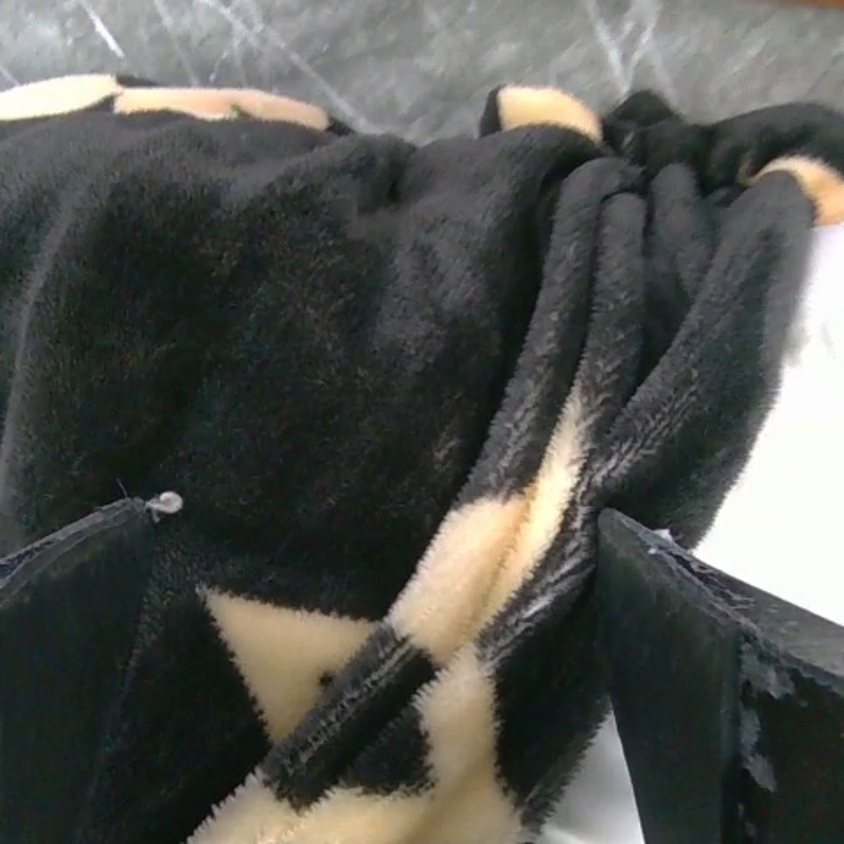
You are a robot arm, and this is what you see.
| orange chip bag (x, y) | not visible |
| bunched black pillowcase in view | yep |
